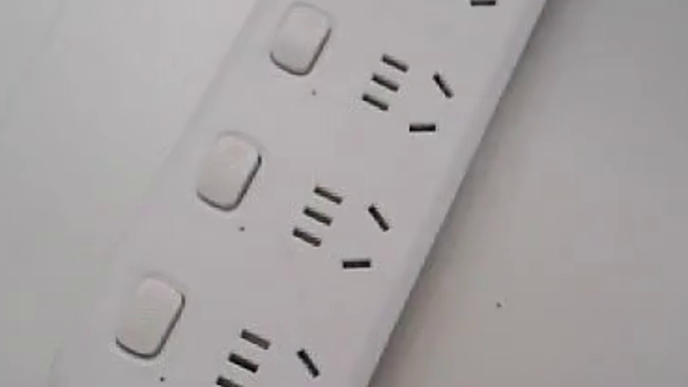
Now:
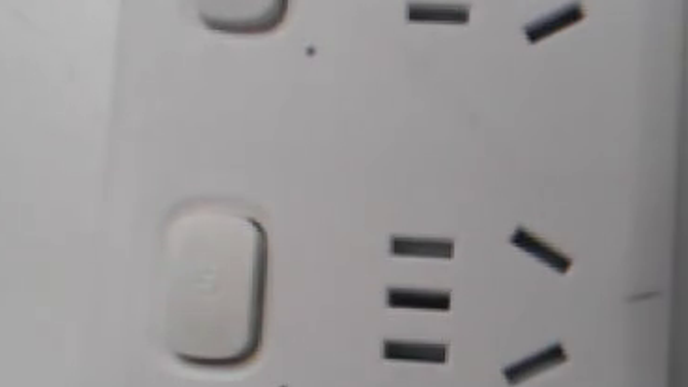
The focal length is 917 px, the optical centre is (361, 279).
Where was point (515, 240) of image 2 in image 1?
[299, 354]
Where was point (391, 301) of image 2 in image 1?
[230, 359]
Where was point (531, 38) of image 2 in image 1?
[344, 265]
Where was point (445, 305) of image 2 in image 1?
[254, 370]
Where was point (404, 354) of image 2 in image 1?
[226, 385]
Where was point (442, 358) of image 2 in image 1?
out of view
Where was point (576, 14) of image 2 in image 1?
[368, 264]
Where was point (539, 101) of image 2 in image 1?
[335, 296]
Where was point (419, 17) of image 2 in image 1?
[297, 235]
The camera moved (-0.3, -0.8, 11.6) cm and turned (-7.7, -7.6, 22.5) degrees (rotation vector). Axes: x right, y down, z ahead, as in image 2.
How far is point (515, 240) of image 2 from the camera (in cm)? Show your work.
In image 1: (299, 354)
Lens distortion: small
With the camera's turn undone = (299, 354) rotated by (7.7, 7.6, -22.5) degrees = (427, 228)
Disparity in x = 427 - 515 = -88 px
Pixels from centre = 427 - 361 = 66 px
Depth = (focal length × move right - pixels from centre × move ahead) / disparity = (917 × (-0.3) - 66 × 11.6) / (-88) = (-275.1 - 765.6) / (-88) = -1040.7 / (-88) = 11.8 cm
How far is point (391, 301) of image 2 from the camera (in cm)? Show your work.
In image 1: (230, 359)
Lens distortion: small
With the camera's turn undone = (230, 359) rotated by (7.7, 7.6, -22.5) degrees = (366, 258)
Disparity in y = 258 - 301 = -43 px
Pixels from centre = 258 - 279 = -21 px
Depth = (focal length × move down - pixels from centre × move ahead) / disparity = (917 × (-0.8) - (-21) × 11.6) / (-43) = (-733.6 - (-243.6)) / (-43) = -490 / (-43) = 11.4 cm
